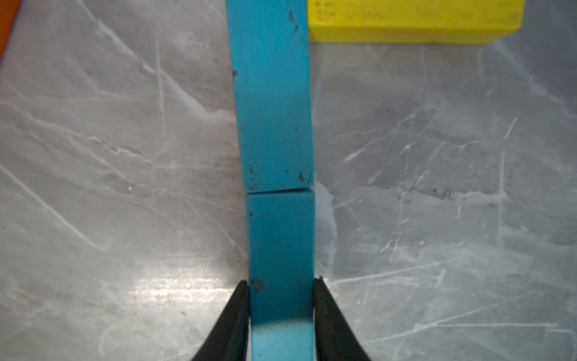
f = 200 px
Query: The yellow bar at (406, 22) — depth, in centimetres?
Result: around 8 cm
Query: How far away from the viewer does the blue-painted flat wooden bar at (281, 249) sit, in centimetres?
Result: around 9 cm
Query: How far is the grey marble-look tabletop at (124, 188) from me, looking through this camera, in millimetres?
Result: around 92 mm
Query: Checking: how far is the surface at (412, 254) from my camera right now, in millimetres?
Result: around 111 mm
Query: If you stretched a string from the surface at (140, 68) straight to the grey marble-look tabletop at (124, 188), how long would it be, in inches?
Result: around 2 in
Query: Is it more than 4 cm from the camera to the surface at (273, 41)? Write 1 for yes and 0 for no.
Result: 1
